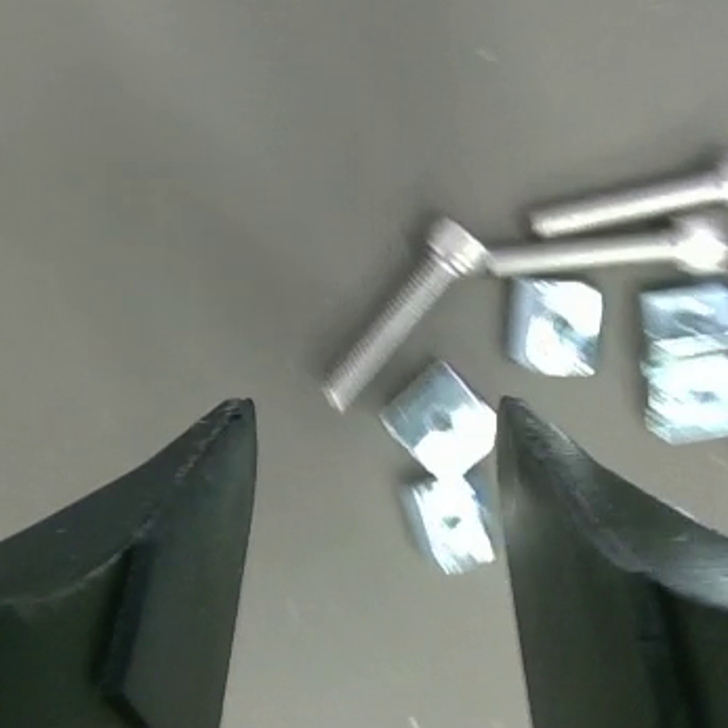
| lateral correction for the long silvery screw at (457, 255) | Right 0.7 inches. |
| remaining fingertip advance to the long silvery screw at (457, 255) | 1.7 inches. |
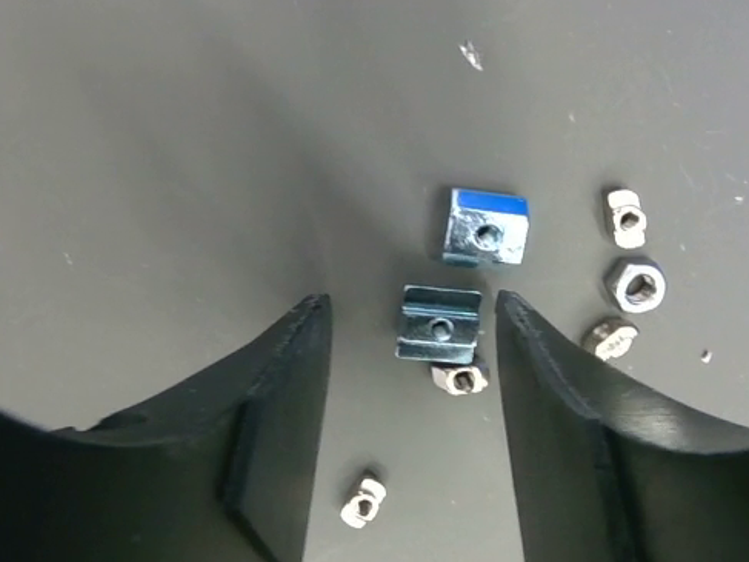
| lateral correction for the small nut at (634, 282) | Right 2.3 inches. |
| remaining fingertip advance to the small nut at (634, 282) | 0.4 inches. |
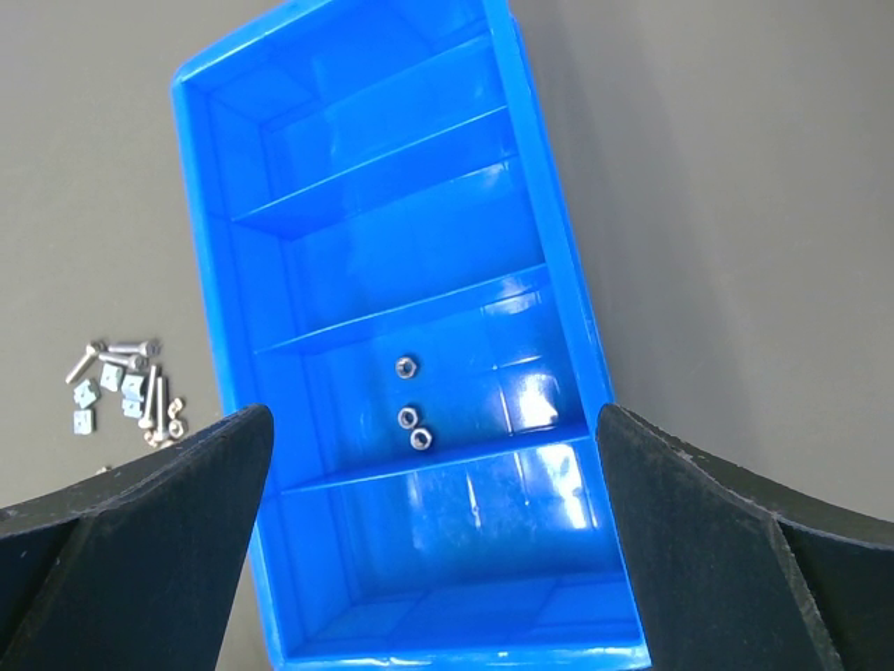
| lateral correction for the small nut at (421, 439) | Left 0.5 inches. |
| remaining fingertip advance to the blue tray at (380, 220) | 8.1 inches. |
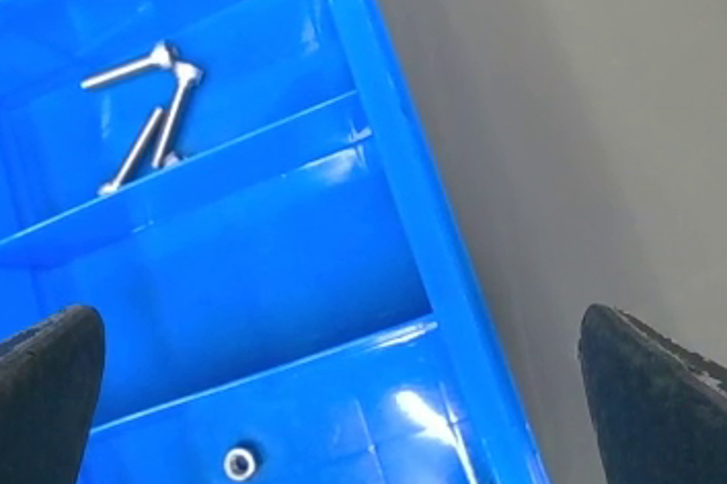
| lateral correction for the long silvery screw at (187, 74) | Left 2.8 inches. |
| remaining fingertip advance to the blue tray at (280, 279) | 4.6 inches. |
